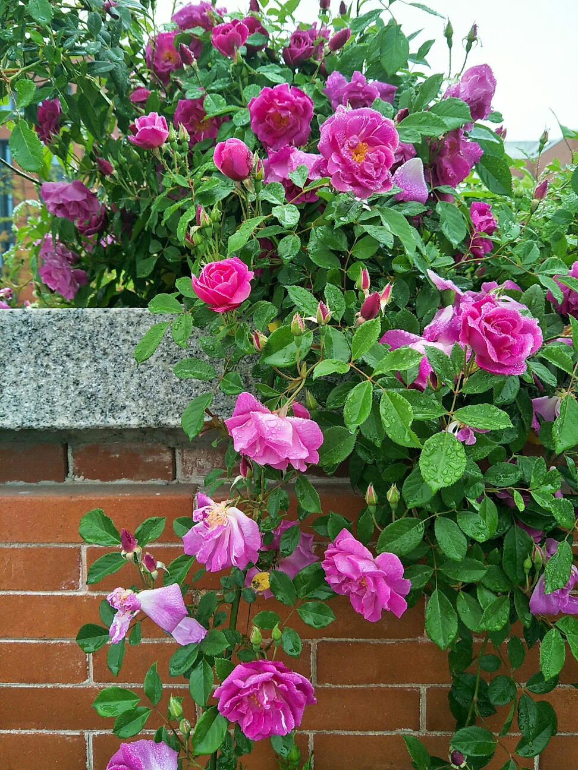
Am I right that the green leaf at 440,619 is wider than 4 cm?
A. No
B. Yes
A
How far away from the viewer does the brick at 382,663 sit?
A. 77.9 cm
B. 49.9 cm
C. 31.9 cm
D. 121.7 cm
A
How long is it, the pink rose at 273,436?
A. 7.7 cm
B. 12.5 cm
A
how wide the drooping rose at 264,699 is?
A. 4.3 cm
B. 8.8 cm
B
